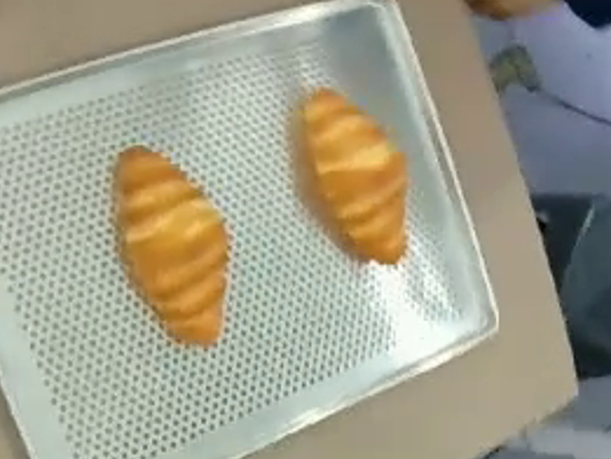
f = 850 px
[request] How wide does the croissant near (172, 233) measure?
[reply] Approximately 0.072 metres
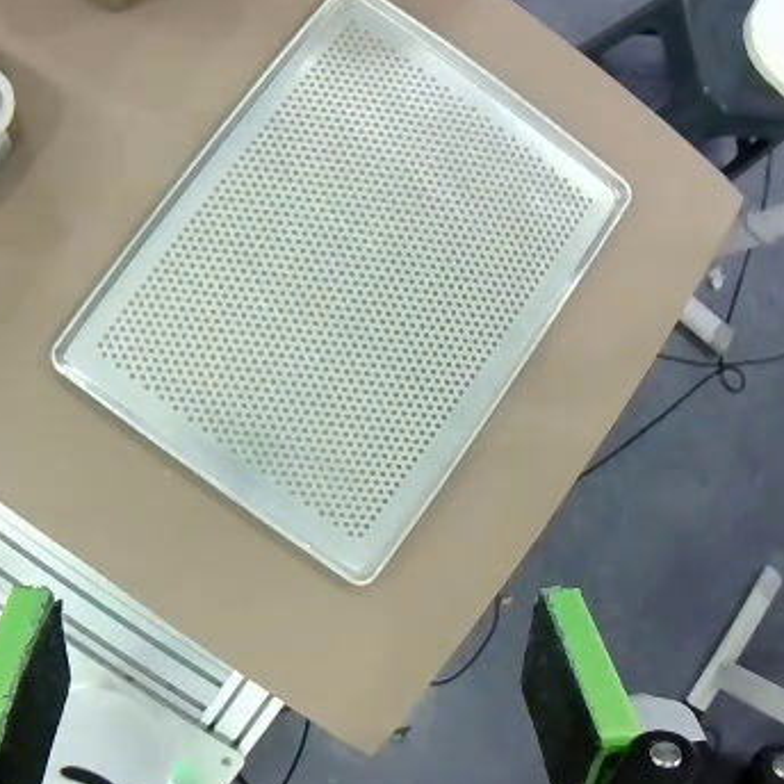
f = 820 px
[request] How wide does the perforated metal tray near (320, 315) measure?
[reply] Approximately 0.305 metres
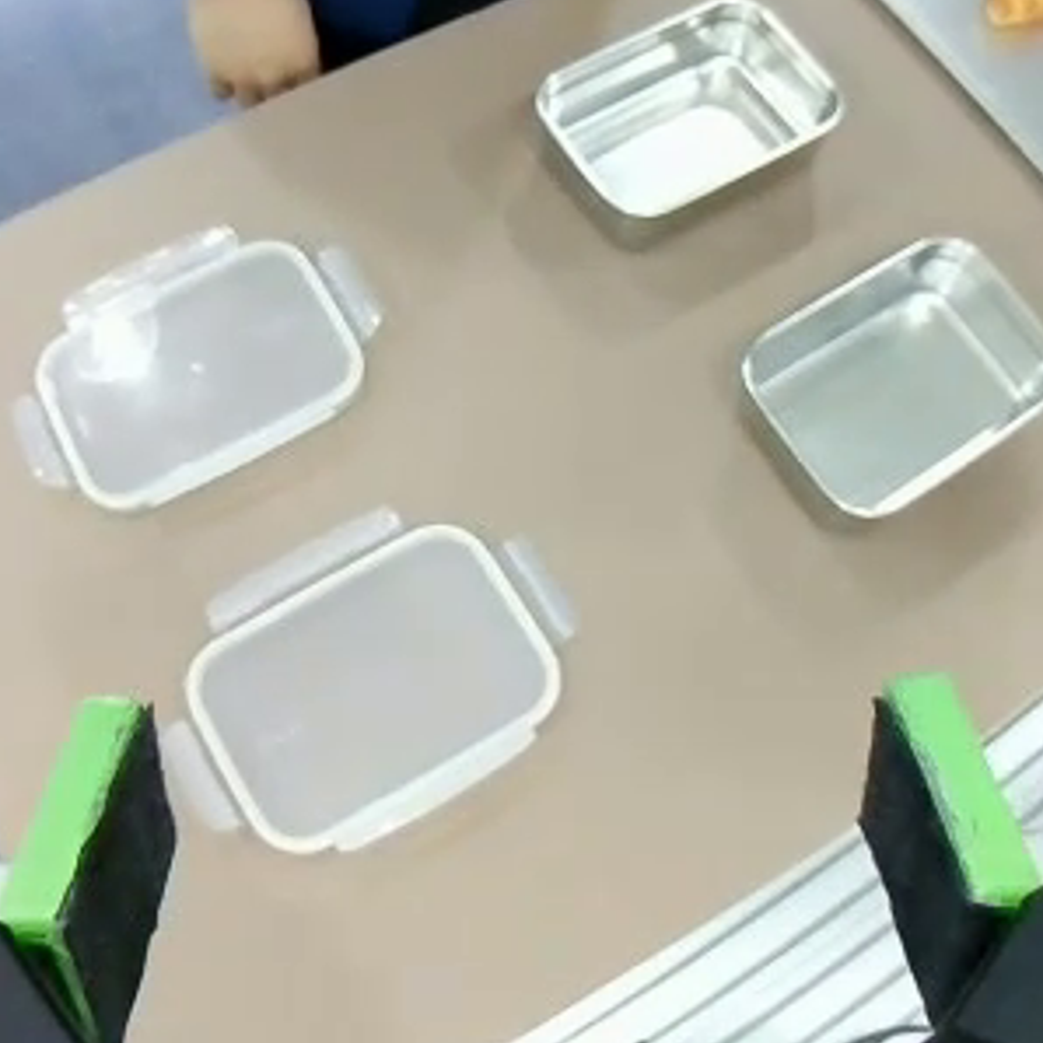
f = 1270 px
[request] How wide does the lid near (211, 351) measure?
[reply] Approximately 0.212 metres
